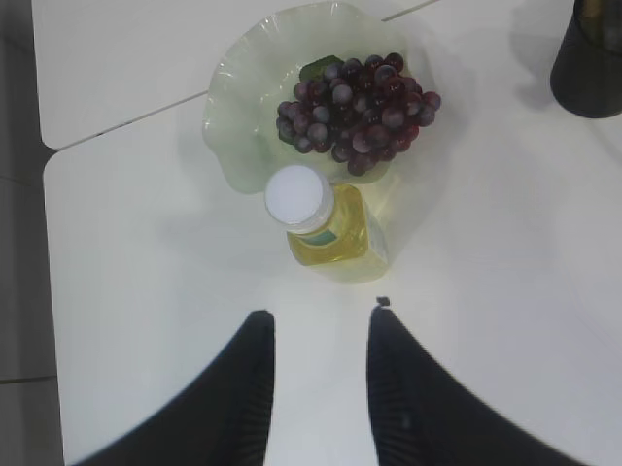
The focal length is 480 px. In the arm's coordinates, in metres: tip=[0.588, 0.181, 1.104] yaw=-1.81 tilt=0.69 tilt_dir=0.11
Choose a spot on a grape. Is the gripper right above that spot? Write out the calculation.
Grape: at (394, 58)
Spot straight below the gripper: (417, 353)
Error right in the image ≈ -0.003 m
Error up in the image ≈ 0.257 m
Image right, in the arm's axes = (cos(yaw), sin(yaw)) = (cos(-1.81), sin(-1.81)) = (-0.237, -0.972)
Image up, in the arm's axes = (-sin(yaw), cos(yaw)) = (0.972, -0.237)
Move = error right × image right + error up × image up = -0.003 × (-0.237, -0.972) + 0.257 × (0.972, -0.237) = (0.251, -0.058) m
New position = tip + move = (0.588, 0.181) + (0.251, -0.058) = (0.839, 0.123) m
Length of the move = √(0.251² + (-0.058)²) = 0.258 m
Lined up (within 0.02 m)? 0.258 ≥ 0.02, so no
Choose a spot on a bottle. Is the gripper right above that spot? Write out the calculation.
Bottle: at (335, 238)
Spot straight below the gripper: (417, 353)
Error right in the image ≈ -0.041 m
Error up in the image ≈ 0.076 m
Image right, in the arm's axes = (cos(yaw), sin(yaw)) = (cos(-1.81), sin(-1.81)) = (-0.237, -0.972)
Image up, in the arm's axes = (-sin(yaw), cos(yaw)) = (0.972, -0.237)
Move = error right × image right + error up × image up = -0.041 × (-0.237, -0.972) + 0.076 × (0.972, -0.237) = (0.084, 0.022) m
New position = tip + move = (0.588, 0.181) + (0.084, 0.022) = (0.672, 0.203) m
Length of the move = √(0.084² + 0.022²) = 0.087 m
Lined up (within 0.02 m)? 0.087 ≥ 0.02, so no
